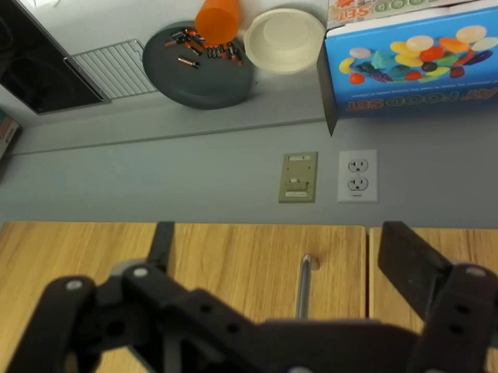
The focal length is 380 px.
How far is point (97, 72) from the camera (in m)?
0.980
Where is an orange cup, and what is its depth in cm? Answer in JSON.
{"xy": [217, 19], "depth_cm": 66.9}
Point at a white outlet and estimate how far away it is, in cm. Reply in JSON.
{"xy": [357, 161], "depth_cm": 72.3}
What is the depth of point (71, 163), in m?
1.121
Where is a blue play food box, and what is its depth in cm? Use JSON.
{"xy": [445, 60], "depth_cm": 53.4}
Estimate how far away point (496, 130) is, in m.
0.641
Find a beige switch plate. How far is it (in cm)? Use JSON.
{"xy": [300, 162], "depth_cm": 77.6}
